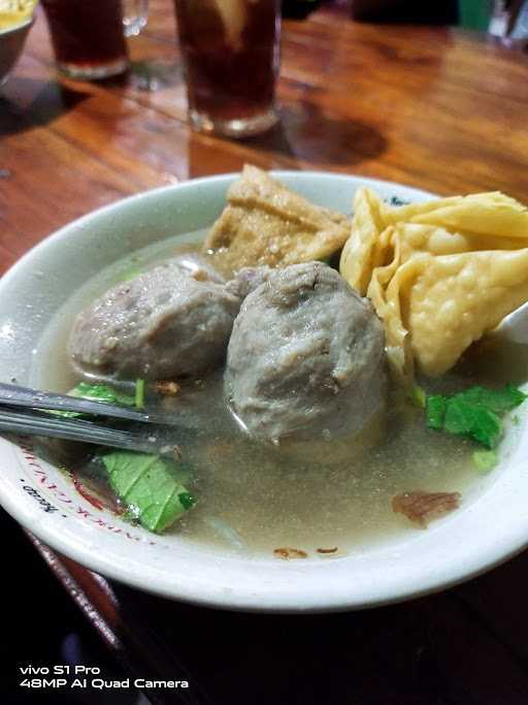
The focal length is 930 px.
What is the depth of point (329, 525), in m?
0.251
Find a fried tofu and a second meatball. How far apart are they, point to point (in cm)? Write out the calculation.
Fried tofu: pixel (273, 225), depth ≈ 33.6 cm
Second meatball: pixel (305, 357), depth ≈ 25.3 cm
Offset across the image ≈ 4.8 cm
Depth offset = 33.6 - 25.3 = 8.3 cm
Distance = sqrt(offset across the image^2 + depth offset^2) = sqrt(4.8^2 + 8.3^2) = 9.6 cm
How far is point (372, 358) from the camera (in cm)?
26.3
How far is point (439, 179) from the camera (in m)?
0.413
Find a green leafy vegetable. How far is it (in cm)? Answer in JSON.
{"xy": [149, 487], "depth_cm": 25.4}
